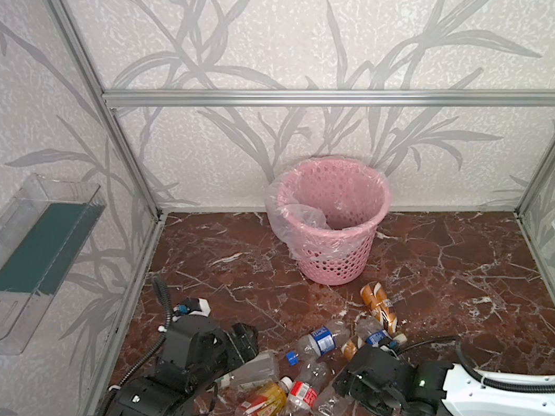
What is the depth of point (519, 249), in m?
1.15
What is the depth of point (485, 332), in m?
0.97
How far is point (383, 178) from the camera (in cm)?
95.1
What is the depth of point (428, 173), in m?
1.19
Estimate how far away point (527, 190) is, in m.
1.22
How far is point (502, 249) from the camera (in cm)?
114.6
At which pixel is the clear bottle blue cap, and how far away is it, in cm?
(324, 340), 89.4 cm
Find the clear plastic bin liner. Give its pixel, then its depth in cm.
(316, 205), 108.7 cm
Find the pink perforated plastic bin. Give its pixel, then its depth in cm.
(330, 209), 111.0 cm
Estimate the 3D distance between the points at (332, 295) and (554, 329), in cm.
56.7
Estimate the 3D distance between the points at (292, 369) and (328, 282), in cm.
25.2
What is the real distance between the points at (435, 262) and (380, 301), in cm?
25.4
